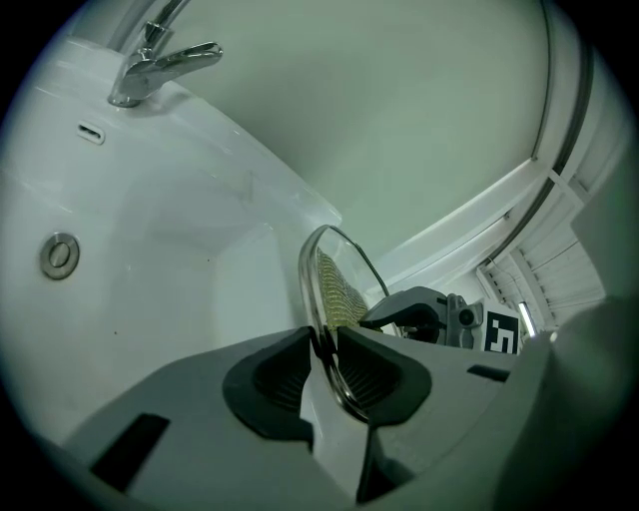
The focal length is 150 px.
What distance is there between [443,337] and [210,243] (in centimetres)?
35.3

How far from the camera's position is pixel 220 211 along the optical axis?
20.9 centimetres

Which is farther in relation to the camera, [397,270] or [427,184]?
[397,270]

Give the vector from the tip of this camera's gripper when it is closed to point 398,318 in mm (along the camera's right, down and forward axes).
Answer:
(74, 14, 32)

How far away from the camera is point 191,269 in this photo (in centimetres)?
18.7

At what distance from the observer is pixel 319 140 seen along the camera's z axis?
37.3cm

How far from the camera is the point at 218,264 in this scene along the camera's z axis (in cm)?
22.2

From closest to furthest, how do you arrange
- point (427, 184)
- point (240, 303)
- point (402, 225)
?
point (240, 303), point (427, 184), point (402, 225)

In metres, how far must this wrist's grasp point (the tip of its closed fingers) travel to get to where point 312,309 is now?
0.019

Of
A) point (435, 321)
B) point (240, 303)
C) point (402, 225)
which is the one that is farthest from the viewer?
point (402, 225)

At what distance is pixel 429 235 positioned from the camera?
984mm

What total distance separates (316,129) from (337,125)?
65mm

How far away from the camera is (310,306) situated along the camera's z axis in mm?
114

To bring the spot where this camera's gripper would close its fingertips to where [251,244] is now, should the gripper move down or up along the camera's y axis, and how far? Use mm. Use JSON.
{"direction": "up", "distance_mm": 72}

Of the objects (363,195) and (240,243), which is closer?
(240,243)

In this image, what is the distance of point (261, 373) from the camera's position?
0.164 ft

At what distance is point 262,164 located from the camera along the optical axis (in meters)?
0.246

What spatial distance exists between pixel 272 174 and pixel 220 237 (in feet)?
0.503

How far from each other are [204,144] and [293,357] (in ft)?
0.950

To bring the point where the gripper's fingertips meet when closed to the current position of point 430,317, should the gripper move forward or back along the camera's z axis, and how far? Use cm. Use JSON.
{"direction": "forward", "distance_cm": 3.4}

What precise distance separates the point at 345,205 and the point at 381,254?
2.145ft

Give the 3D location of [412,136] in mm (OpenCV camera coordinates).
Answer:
(325, -423, 403)

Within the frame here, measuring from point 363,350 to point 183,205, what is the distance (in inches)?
10.63

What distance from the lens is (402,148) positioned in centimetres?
44.0

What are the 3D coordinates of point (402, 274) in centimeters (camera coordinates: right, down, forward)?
(63.7, 15.5, 108.6)

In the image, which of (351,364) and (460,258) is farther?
(460,258)

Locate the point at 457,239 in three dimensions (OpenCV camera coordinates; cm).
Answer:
(98.7, -11.6, 86.7)
